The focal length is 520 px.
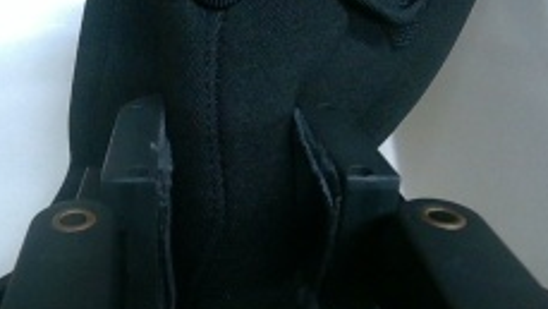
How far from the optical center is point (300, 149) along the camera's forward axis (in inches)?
3.56

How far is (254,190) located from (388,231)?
24 mm

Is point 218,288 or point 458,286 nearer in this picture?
point 458,286

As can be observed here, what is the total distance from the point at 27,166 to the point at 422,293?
139 millimetres

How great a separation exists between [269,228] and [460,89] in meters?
0.164

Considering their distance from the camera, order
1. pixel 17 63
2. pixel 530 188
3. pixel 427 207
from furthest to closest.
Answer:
pixel 530 188 > pixel 17 63 > pixel 427 207

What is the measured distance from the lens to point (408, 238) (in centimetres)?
7.3

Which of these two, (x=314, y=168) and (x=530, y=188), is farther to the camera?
(x=530, y=188)

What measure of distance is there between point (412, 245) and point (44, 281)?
0.155 ft

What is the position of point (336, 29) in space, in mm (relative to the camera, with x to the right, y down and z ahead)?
(11, -23, 100)

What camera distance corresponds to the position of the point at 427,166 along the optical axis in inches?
8.73

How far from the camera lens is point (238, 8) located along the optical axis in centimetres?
8.8

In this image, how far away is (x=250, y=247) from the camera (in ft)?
0.301

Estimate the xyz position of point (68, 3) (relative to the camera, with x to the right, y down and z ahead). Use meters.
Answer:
(-0.072, -0.053, 0.171)

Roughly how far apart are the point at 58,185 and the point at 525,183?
0.629 ft

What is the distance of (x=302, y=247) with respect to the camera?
0.302 ft

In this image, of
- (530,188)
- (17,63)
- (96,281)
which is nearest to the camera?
(96,281)

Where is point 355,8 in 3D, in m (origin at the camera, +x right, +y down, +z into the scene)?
(0.015, -0.027, 0.100)

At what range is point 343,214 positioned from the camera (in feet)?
0.263

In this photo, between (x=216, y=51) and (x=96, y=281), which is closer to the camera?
(x=96, y=281)

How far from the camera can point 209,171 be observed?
3.48 inches

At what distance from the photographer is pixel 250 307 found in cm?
9.3

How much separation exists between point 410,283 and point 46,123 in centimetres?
13.7
